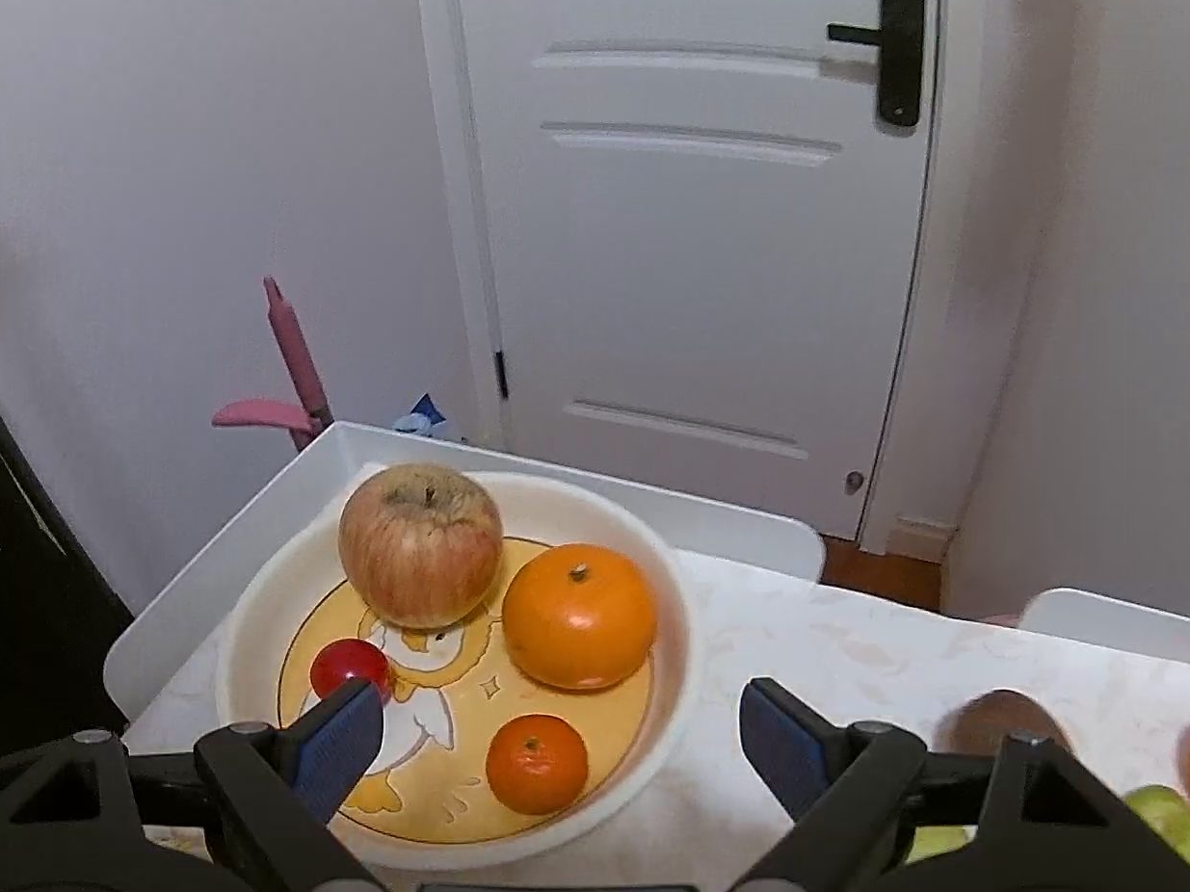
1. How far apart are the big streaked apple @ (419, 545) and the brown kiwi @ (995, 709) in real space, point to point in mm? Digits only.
238
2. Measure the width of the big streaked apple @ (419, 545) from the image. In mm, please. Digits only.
70
